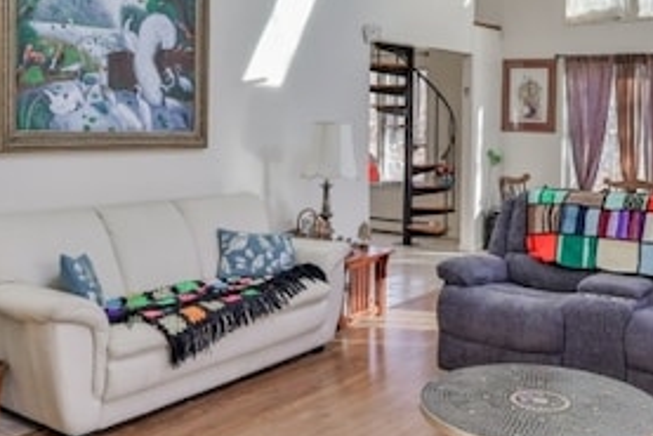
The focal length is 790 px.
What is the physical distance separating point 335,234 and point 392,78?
340 cm

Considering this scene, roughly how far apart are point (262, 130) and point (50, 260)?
1.94m

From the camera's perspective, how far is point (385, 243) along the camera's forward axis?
29.3ft

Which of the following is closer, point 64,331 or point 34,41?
point 64,331

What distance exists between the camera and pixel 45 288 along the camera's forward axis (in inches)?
146

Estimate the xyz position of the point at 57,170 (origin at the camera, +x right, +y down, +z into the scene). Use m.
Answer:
(-1.39, -0.26, 4.22)

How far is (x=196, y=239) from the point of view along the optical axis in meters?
4.56

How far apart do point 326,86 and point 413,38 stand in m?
1.30

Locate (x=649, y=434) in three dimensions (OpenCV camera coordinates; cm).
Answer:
(106, 70, 262)

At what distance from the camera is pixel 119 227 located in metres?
4.21

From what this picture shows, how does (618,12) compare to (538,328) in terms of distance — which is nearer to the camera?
(538,328)

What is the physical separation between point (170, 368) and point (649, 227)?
101 inches

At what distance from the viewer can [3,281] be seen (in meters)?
3.69

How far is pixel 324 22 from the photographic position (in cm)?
575

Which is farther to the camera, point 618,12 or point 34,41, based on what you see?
point 618,12

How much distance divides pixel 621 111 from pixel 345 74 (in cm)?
341

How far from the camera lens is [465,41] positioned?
24.9 ft

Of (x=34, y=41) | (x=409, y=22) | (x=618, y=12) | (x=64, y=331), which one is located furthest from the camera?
(x=618, y=12)

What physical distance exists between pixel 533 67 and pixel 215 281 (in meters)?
5.33

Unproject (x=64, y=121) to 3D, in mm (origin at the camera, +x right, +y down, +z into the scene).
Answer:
(-1356, -516, 4178)

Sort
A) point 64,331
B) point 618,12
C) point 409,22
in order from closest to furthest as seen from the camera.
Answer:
point 64,331
point 409,22
point 618,12

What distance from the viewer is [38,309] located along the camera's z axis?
3346 millimetres

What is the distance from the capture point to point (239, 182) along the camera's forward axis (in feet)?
17.4
